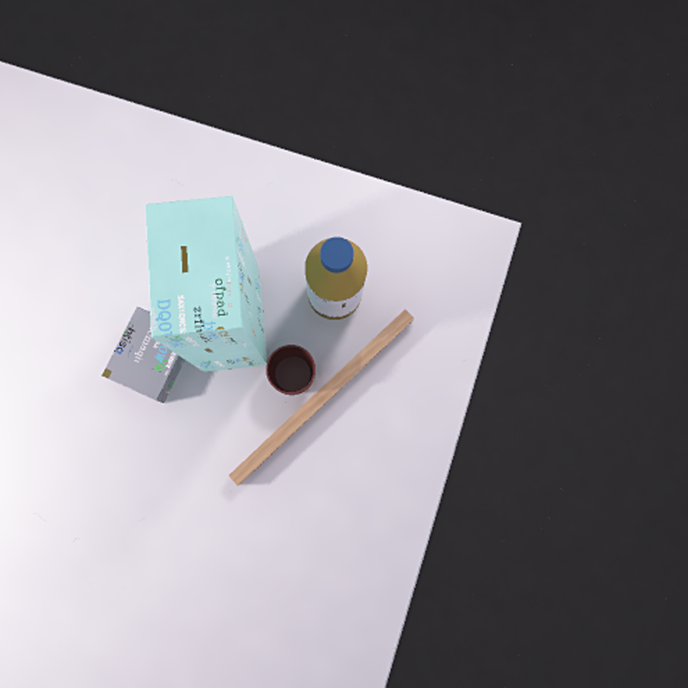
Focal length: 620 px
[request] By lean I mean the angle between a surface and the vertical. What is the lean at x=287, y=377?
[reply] About 90°
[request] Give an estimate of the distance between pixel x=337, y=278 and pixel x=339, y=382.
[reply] About 13.4cm
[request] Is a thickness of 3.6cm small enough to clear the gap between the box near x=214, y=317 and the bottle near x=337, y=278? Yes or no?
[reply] Yes
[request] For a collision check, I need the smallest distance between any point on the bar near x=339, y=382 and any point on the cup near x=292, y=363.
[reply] About 0.9cm
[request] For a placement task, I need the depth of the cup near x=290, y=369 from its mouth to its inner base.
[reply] About 4.1cm
